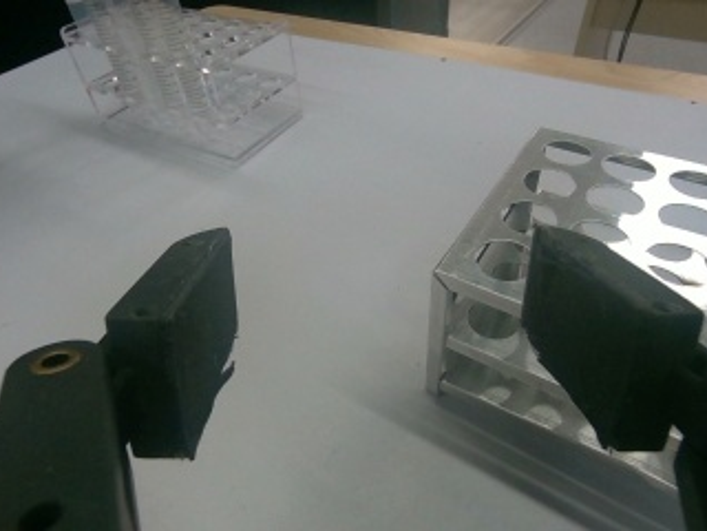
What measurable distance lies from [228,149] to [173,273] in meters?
0.277

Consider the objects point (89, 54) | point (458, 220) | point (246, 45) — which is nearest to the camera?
point (458, 220)

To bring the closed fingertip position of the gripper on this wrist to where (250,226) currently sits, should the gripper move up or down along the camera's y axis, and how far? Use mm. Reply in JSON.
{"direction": "up", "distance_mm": 30}

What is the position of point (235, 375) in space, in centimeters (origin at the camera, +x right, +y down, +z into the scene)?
(-5.3, 4.9, 21.5)

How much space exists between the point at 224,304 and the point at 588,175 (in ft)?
0.492

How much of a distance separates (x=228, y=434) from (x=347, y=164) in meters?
0.199

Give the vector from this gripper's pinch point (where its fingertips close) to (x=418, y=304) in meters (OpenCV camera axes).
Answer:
(0.025, 0.013, 0.126)

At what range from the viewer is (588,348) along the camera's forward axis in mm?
83

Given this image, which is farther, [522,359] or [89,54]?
[89,54]

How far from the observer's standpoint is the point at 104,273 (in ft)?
0.880

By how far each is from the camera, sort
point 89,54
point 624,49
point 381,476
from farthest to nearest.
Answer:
point 624,49, point 89,54, point 381,476

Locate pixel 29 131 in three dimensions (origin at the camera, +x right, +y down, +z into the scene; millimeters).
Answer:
(-271, -112, 396)

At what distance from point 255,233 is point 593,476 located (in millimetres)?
206

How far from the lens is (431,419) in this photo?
7.70 inches

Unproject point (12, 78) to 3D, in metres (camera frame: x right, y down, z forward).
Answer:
(-0.347, -0.190, 0.478)

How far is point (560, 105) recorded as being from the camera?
0.370m

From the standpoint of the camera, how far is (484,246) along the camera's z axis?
16.0 centimetres

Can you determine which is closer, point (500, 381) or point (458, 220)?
point (500, 381)

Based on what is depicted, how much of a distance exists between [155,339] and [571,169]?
0.169m

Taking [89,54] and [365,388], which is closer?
[365,388]

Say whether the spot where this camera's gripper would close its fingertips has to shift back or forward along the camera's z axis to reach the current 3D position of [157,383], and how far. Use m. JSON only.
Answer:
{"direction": "back", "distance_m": 0.042}

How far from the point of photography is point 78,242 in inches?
11.35

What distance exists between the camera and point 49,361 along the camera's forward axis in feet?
0.227

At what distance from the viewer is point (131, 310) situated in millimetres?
71

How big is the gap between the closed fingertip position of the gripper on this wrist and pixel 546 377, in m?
0.079

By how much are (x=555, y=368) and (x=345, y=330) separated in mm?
143

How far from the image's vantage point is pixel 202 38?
0.321 metres
